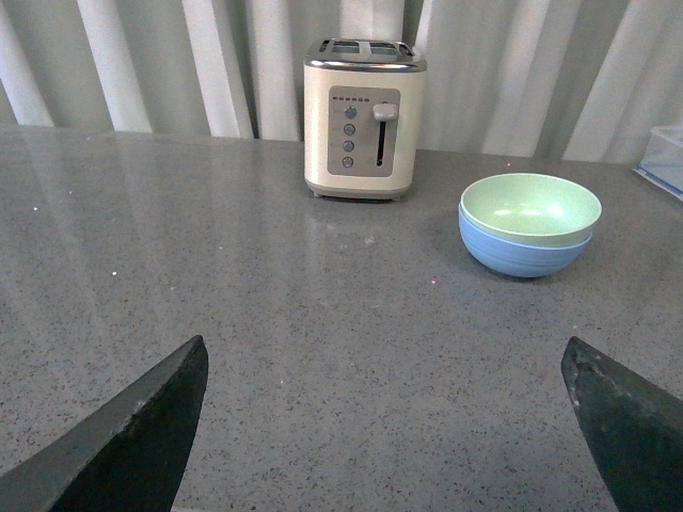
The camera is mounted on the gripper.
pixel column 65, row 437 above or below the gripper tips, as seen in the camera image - Below
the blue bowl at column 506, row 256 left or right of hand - Right
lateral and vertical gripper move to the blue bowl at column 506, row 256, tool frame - Right: 15cm; down: 13cm
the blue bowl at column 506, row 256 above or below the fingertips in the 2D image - Above
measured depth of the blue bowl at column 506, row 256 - 42cm
